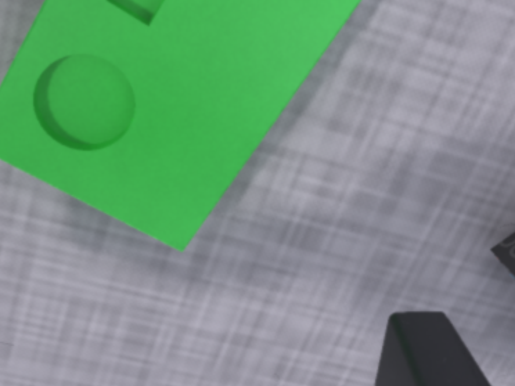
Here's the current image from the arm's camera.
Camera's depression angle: 62°
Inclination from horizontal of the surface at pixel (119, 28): 0°
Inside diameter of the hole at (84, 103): 2 centimeters
